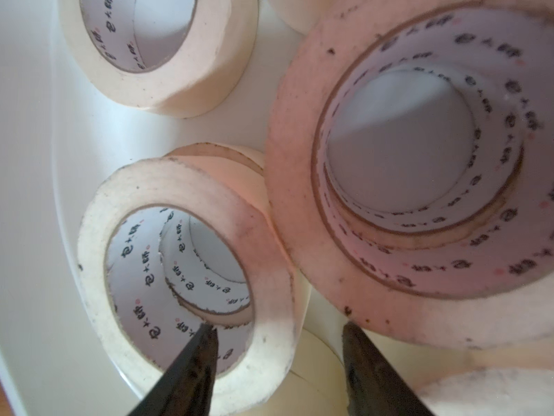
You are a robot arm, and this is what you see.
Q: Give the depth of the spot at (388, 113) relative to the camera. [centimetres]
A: 13.2 centimetres
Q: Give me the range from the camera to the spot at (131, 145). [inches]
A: 7.4 inches
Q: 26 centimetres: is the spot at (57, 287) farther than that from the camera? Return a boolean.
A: false
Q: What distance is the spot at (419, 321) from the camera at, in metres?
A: 0.079 metres
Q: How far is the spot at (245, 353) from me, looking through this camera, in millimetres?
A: 101 millimetres
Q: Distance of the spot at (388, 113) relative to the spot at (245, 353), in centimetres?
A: 13.7 centimetres
